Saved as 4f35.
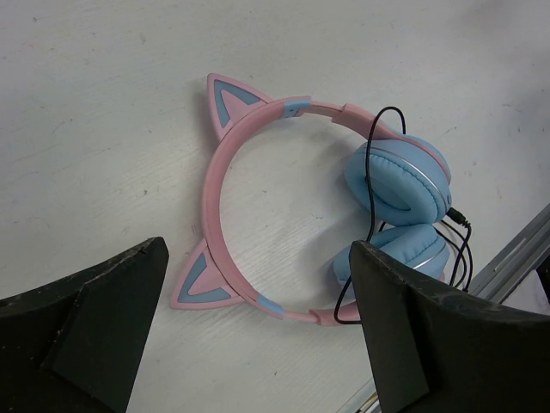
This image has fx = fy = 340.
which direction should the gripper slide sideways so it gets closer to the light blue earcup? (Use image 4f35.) right
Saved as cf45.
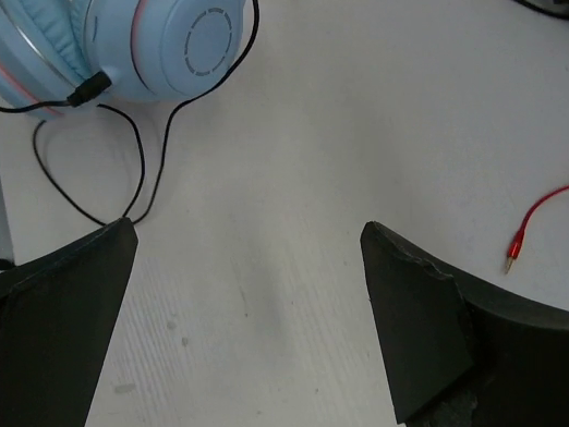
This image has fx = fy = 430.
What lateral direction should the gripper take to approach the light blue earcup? left
